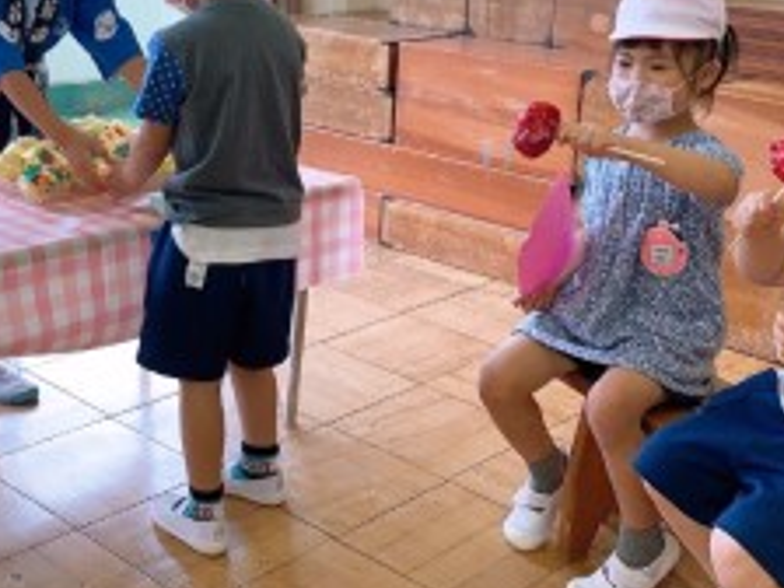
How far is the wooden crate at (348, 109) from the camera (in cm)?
419.5
